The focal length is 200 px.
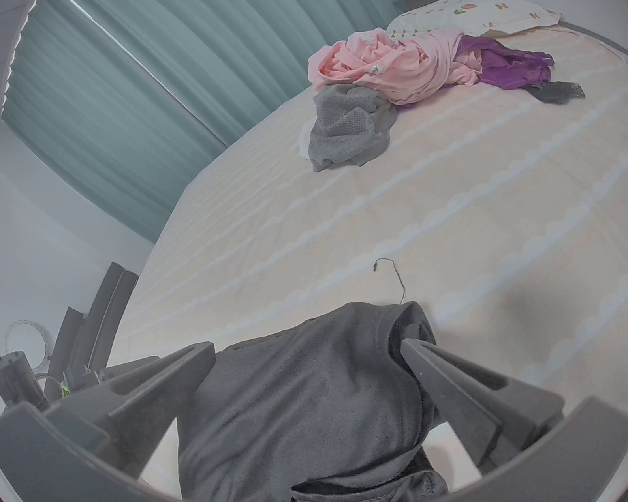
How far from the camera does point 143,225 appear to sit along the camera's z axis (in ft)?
6.09

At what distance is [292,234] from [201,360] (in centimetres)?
22.5

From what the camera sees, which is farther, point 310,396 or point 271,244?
point 271,244

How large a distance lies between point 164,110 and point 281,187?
147.6 cm

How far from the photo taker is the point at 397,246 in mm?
190

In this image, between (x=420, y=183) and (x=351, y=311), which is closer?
(x=351, y=311)

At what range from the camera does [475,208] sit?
160mm

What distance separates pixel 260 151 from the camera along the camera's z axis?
62.1 centimetres

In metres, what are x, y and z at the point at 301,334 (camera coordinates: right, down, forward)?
(-0.010, 0.072, 0.169)

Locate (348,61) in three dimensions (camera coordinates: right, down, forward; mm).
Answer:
(58, -294, 244)

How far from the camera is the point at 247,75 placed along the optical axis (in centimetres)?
99.5

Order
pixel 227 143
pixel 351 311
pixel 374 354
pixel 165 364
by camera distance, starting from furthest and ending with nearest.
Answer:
pixel 227 143 → pixel 351 311 → pixel 374 354 → pixel 165 364

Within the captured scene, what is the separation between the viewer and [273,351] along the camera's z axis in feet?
0.58

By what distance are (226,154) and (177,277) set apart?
0.84 metres

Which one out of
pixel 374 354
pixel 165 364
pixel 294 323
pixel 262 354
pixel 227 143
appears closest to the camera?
pixel 165 364

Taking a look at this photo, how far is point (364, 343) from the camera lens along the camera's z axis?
0.14 m

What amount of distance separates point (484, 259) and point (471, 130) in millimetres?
184

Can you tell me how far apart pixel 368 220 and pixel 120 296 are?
8.277 feet

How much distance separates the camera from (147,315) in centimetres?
47.3

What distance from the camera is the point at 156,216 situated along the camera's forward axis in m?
1.79

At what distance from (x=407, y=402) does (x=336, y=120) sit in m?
0.34

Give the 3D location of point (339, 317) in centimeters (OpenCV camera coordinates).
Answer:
(2.0, 5.3, 15.7)

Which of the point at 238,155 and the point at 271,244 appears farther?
the point at 238,155
